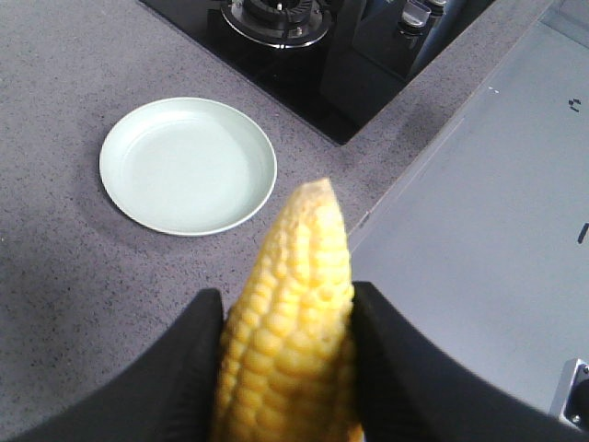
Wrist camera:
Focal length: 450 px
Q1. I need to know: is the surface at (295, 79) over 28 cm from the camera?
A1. yes

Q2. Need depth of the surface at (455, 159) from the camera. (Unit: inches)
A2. Roughly 73.9 in from the viewpoint.

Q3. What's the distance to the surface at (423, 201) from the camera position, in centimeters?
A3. The depth is 172.6 cm.

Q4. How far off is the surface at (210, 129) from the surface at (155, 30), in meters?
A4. roughly 0.213 m

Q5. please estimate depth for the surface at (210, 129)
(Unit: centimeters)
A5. The surface at (210, 129) sits about 58.1 cm away.

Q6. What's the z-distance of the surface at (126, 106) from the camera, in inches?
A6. 23.1 in or so.

